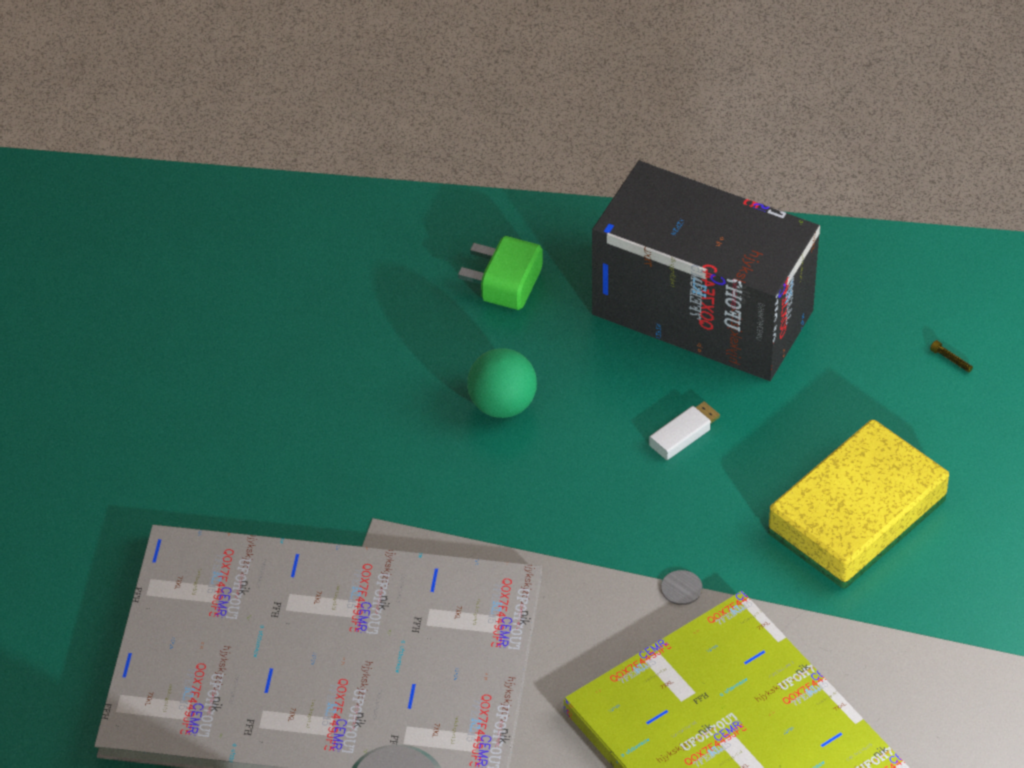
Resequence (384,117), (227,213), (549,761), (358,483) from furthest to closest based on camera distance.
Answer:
(384,117) > (227,213) > (358,483) > (549,761)

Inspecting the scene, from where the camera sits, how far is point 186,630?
202.5 centimetres

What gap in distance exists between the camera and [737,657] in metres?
2.006

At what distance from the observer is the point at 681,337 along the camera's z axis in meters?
2.166

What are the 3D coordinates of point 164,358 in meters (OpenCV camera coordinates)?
(-0.218, -0.016, 2.176)

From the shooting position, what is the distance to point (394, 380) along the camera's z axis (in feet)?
7.090

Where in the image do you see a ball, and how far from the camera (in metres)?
[502, 383], 2.109 metres

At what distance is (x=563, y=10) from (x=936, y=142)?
15.59 inches

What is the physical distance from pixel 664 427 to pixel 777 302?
0.340ft

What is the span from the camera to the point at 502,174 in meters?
3.255

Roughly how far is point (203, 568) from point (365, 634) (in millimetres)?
109

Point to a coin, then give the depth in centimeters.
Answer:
[681, 587], 205.2 centimeters

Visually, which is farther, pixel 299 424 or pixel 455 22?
pixel 455 22

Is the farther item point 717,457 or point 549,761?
point 717,457

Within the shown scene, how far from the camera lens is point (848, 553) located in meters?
2.036

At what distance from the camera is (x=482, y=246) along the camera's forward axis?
7.260 ft

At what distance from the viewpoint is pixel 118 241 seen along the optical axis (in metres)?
2.240

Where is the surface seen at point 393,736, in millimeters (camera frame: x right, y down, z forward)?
(-68, 201, 1975)

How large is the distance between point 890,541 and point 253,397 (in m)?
0.406
